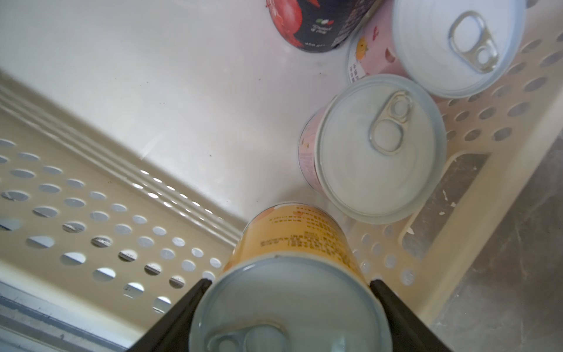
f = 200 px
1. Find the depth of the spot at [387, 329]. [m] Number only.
0.069
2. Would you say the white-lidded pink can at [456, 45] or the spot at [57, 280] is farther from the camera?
white-lidded pink can at [456, 45]
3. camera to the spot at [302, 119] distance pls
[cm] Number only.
16.3
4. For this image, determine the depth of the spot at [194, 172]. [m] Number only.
0.160
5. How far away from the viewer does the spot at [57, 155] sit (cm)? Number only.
13.3
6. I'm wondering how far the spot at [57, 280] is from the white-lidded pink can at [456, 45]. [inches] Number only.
8.5
